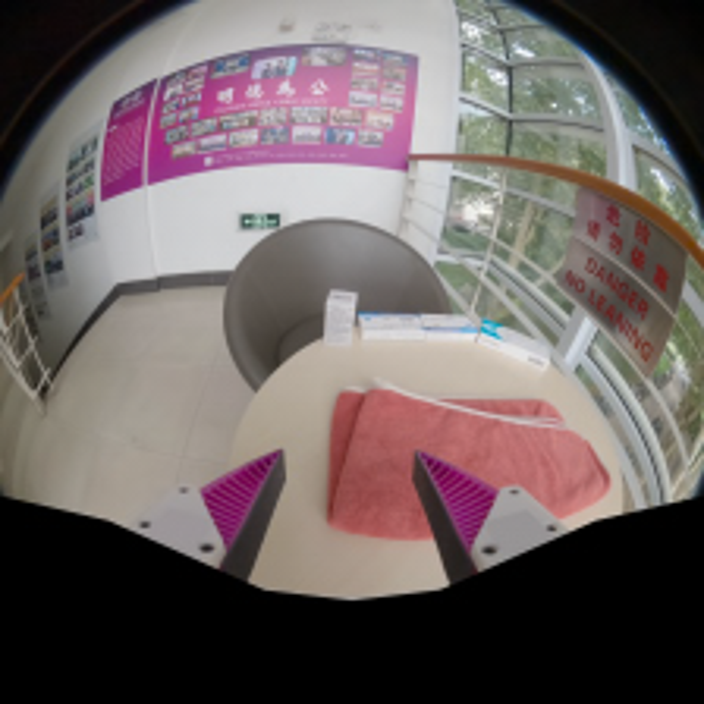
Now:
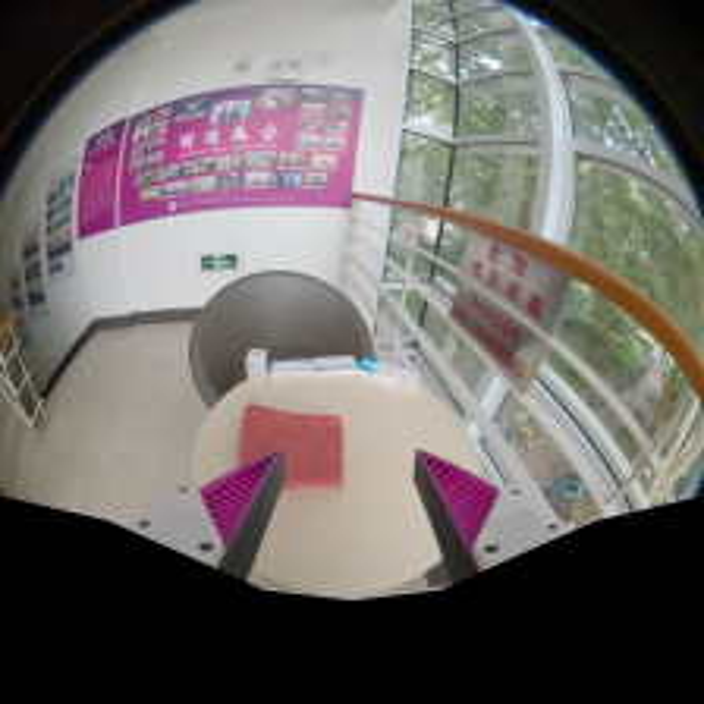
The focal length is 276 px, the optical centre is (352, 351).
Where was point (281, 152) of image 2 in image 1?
[332, 108]
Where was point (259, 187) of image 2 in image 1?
[307, 142]
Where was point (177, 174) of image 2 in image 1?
[215, 128]
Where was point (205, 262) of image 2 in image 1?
[244, 221]
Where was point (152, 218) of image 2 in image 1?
[185, 174]
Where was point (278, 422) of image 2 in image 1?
[398, 411]
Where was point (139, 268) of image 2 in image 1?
[169, 228]
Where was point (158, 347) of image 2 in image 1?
[187, 312]
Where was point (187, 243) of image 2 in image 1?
[223, 200]
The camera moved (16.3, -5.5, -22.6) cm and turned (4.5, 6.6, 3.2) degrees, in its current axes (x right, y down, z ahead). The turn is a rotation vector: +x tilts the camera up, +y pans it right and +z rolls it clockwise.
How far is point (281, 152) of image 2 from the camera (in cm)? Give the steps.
Match in image 1: (332, 108)
Lens distortion: too large to triangulate
Depth ≈ 174.1 cm
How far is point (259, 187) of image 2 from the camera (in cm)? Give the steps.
Match in image 1: (307, 142)
Lens distortion: too large to triangulate
Depth ≈ 188.2 cm
